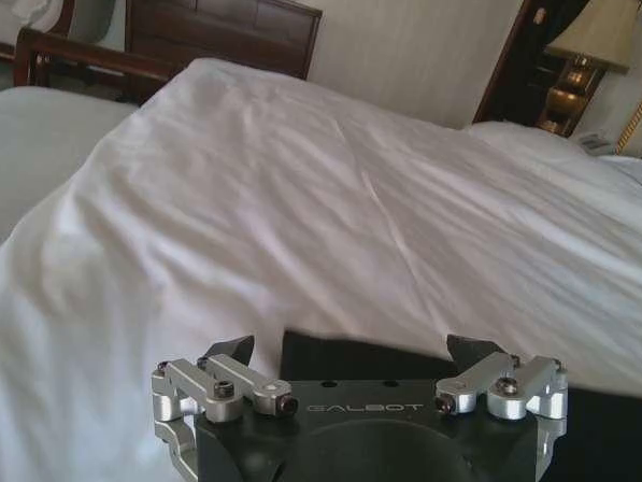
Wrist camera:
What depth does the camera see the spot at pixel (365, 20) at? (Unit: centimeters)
320.1 centimetres
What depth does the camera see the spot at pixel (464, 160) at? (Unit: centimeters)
109.0 centimetres
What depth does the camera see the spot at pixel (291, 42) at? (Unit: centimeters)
276.6 centimetres
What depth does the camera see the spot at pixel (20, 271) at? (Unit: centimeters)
32.2 centimetres
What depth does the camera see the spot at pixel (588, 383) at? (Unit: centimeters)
41.3 centimetres
